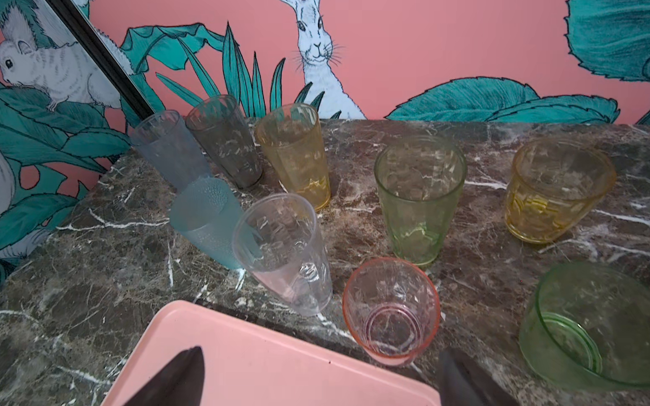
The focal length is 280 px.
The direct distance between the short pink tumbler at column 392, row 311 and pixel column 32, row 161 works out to 30 in.
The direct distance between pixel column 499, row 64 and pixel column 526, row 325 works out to 14 in.
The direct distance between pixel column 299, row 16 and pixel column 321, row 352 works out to 19 in.
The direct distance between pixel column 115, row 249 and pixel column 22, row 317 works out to 6 in.
